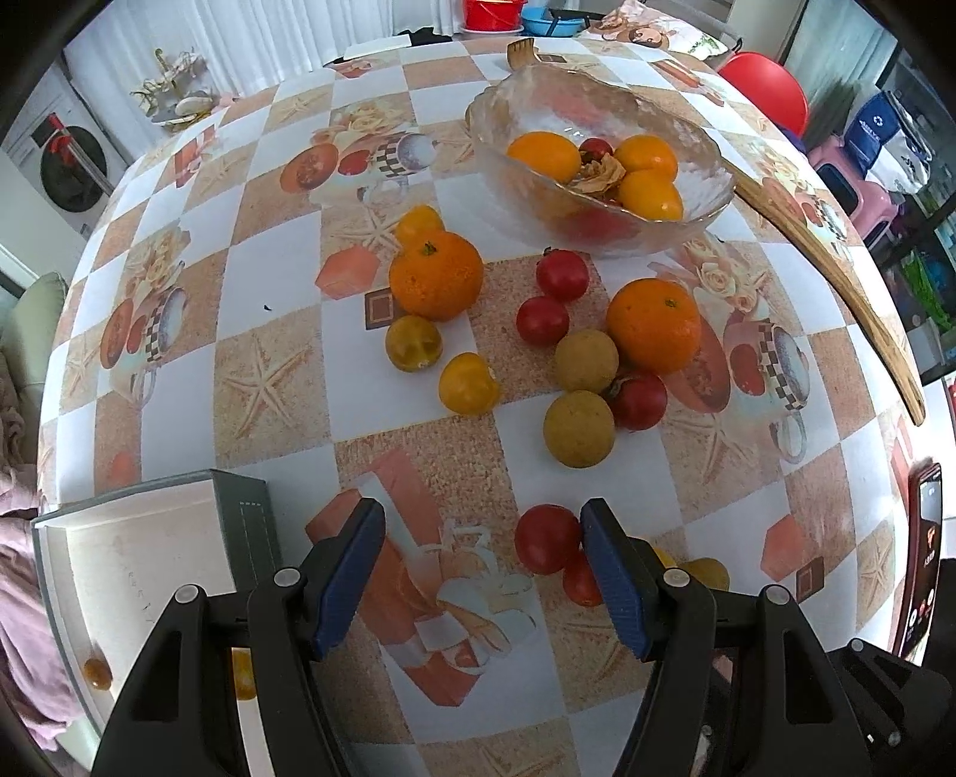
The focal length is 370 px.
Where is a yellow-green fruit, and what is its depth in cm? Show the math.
Pixel: (579, 422)
Edges: (574, 391), (583, 467)
Size in the image = √((583 − 574)² + (467 − 391)²) = 77 px
Actual size ≈ 2.6 cm
Distance = focal length × actual size / size in the image = 370 × 2.6 / 77 = 12.5 cm
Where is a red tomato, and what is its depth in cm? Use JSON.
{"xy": [549, 529], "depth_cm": 11.4}
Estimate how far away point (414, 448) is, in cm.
13.7
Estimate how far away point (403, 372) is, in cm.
14.5
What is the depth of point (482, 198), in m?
0.17
